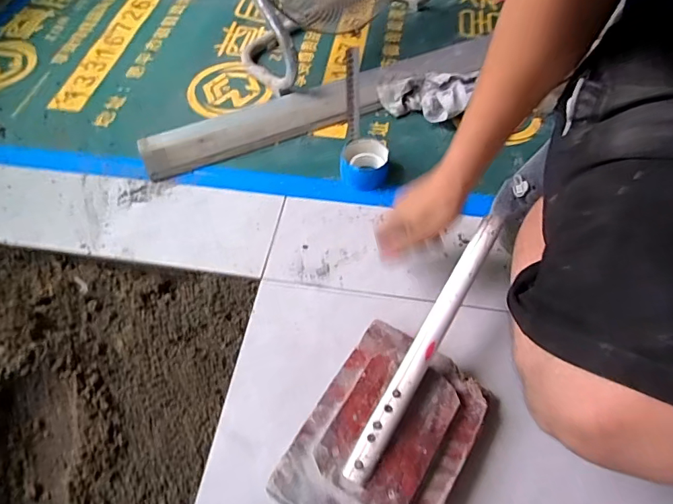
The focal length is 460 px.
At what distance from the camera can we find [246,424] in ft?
1.736

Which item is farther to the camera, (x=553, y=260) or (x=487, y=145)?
(x=487, y=145)

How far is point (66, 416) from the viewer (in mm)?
546

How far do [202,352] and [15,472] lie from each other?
23.0 centimetres

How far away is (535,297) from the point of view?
1.041 ft

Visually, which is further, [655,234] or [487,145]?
[487,145]

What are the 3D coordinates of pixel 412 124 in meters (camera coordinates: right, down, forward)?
(0.134, -0.226, 0.816)

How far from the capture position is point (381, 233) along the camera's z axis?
1.860 feet

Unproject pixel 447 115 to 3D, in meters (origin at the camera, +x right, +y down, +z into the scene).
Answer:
(0.189, -0.232, 0.785)

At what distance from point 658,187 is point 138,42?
0.991 metres

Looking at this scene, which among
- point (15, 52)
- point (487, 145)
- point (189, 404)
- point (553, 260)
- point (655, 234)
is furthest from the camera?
point (15, 52)

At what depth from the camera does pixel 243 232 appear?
68.7 cm

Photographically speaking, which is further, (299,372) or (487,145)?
(299,372)

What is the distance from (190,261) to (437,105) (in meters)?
0.496

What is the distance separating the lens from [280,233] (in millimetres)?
685

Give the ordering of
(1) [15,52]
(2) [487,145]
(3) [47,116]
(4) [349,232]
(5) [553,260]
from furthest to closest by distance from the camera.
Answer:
(1) [15,52] > (3) [47,116] > (4) [349,232] > (2) [487,145] > (5) [553,260]

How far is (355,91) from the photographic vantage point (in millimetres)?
664

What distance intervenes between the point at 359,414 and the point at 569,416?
238 mm

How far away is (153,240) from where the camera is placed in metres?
0.673

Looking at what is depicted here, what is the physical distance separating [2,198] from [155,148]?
245 millimetres

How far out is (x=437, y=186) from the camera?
512 millimetres

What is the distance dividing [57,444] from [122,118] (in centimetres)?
56.0

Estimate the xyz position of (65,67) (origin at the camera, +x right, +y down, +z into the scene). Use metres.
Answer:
(-0.536, -0.366, 0.914)
